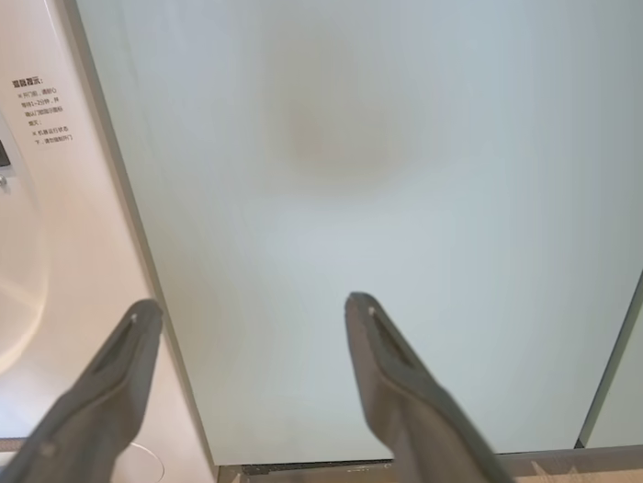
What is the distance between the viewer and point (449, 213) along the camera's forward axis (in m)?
0.37

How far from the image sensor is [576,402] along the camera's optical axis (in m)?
0.50

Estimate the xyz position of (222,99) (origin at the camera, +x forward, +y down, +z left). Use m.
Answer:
(0.301, -0.097, 0.068)

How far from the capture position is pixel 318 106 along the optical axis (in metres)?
0.31

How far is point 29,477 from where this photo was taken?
0.179ft

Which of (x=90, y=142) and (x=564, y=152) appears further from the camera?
(x=564, y=152)

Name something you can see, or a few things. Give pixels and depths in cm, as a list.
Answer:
- pale green cabinet panel (402, 153): 33.6 cm

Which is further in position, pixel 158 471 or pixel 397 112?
pixel 158 471

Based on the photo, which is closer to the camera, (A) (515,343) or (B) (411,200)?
(B) (411,200)

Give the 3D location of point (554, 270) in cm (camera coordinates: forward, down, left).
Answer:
(40.8, 2.5, -19.4)

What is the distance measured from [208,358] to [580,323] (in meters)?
0.35

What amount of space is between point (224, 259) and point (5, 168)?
19.0 centimetres

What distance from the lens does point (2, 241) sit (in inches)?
14.09

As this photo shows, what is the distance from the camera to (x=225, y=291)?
0.38 m

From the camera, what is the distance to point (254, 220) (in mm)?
352

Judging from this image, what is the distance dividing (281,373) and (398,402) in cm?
38.0

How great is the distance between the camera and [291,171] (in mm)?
334

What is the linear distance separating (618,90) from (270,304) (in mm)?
301
